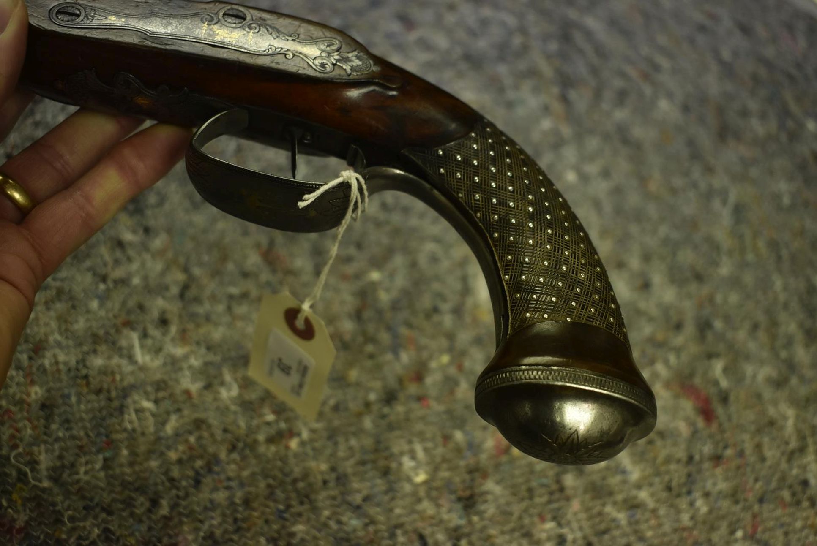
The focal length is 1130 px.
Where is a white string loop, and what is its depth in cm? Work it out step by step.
Location: (351, 215)
Edge pixels: (302, 326), (353, 170)
Size in the image = √((353 - 302)² + (326 - 170)²) = 164 px
Physical size ≈ 5.3 cm
Depth = focal length · physical size / size in the image = 1130 · 5.3 / 164 = 36.5 cm
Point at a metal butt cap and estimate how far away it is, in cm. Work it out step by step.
Location: (566, 394)
Edge pixels: (479, 376), (654, 412)
Size in the image = √((654 - 479)² + (412 - 376)²) = 179 px
Physical size ≈ 5.0 cm
Depth = focal length · physical size / size in the image = 1130 · 5.0 / 179 = 31.6 cm
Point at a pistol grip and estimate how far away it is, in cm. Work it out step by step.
Location: (543, 308)
Edge pixels: (475, 127), (599, 460)
Size in the image = √((599 - 475)² + (460 - 127)²) = 355 px
Physical size ≈ 10.6 cm
Depth = focal length · physical size / size in the image = 1130 · 10.6 / 355 = 33.7 cm
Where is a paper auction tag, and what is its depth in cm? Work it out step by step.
Location: (291, 354)
Edge pixels: (273, 294), (310, 419)
Size in the image = √((310 - 273)² + (419 - 294)²) = 130 px
Physical size ≈ 4.7 cm
Depth = focal length · physical size / size in the image = 1130 · 4.7 / 130 = 40.9 cm
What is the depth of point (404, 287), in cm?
46.5
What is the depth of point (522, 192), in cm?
35.7
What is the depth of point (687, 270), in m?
0.479
